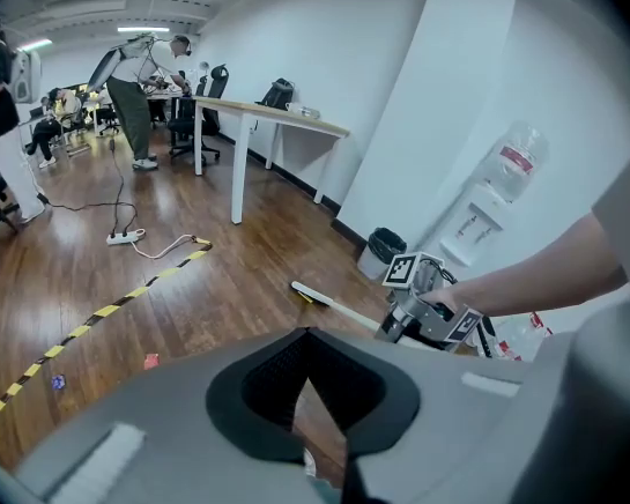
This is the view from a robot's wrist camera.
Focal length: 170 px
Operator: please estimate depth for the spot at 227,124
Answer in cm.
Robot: Around 239.6 cm.
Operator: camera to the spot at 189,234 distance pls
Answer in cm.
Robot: Around 93.5 cm.
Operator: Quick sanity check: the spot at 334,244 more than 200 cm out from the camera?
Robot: Nope.
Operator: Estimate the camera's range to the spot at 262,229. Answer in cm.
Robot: Around 120.3 cm.
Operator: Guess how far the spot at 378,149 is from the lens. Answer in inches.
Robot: Around 41.2 in.
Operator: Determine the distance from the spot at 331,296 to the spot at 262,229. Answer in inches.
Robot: Around 26.0 in.
